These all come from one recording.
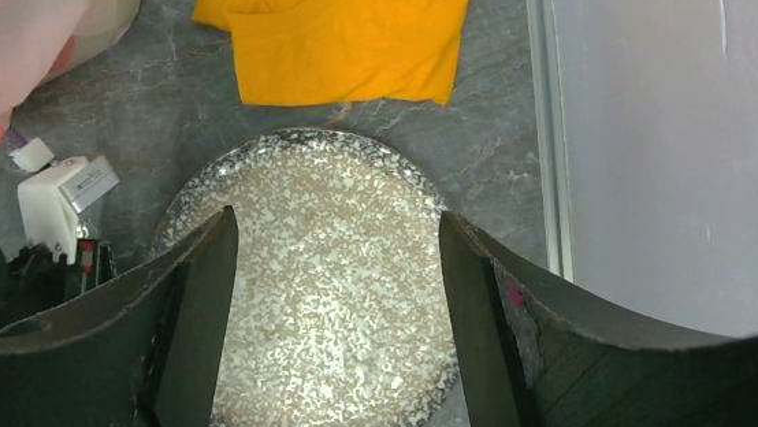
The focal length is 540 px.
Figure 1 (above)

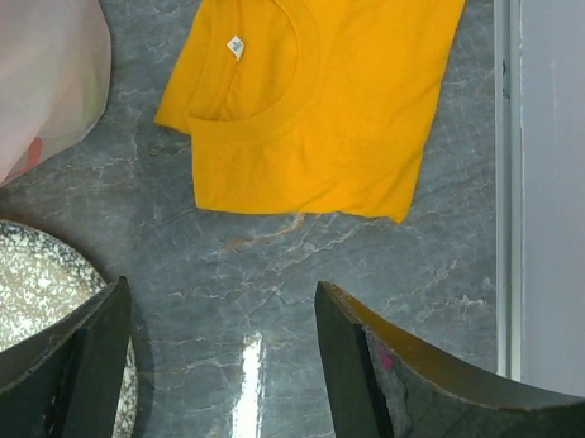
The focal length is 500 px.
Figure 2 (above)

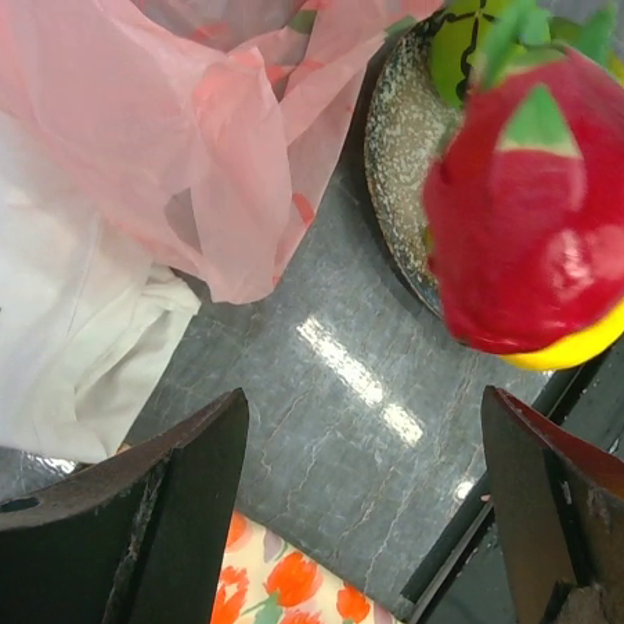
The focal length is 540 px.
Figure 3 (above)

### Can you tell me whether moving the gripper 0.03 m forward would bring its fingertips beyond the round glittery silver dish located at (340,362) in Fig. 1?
no

